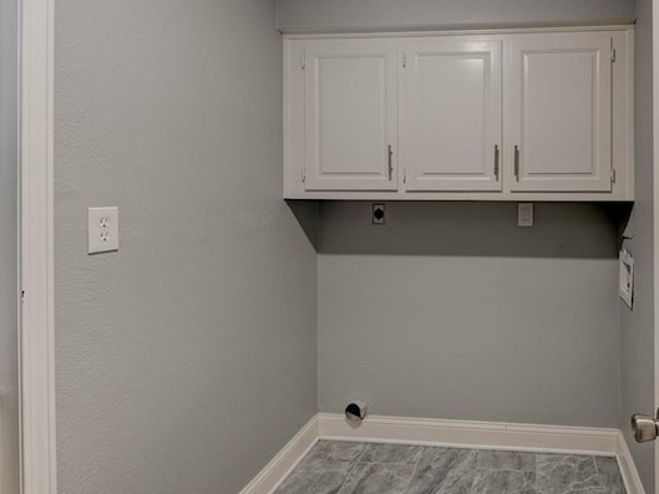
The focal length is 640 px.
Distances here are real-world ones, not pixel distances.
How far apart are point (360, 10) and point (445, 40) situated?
1.33 ft

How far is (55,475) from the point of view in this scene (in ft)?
4.94

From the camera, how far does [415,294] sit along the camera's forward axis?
3.32 metres

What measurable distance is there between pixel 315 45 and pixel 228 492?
197cm

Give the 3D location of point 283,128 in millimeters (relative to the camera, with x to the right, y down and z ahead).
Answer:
(-215, -555, 3018)

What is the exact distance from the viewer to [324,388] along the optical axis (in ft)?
11.3

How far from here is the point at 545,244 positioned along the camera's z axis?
3174 mm

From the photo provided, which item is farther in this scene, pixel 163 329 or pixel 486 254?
pixel 486 254

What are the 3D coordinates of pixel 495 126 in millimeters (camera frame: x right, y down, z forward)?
(741, -540, 2843)

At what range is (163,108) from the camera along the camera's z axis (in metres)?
1.94

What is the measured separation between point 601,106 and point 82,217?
2.19 metres

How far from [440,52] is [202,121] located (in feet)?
4.11

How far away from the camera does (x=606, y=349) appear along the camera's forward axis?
3.12 metres

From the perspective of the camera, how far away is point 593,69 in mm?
2753

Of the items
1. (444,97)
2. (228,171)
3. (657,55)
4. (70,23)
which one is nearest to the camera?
(657,55)

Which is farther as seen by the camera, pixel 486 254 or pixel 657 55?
pixel 486 254

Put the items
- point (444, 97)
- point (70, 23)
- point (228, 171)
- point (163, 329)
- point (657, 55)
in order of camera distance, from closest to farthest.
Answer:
point (657, 55)
point (70, 23)
point (163, 329)
point (228, 171)
point (444, 97)

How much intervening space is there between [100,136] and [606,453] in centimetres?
274

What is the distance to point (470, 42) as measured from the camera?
2.87 meters

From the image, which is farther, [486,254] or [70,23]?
[486,254]

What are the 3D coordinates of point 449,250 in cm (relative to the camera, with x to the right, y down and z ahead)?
(62, 2, 327)

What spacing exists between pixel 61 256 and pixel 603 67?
7.64ft

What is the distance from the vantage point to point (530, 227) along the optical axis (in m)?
3.19
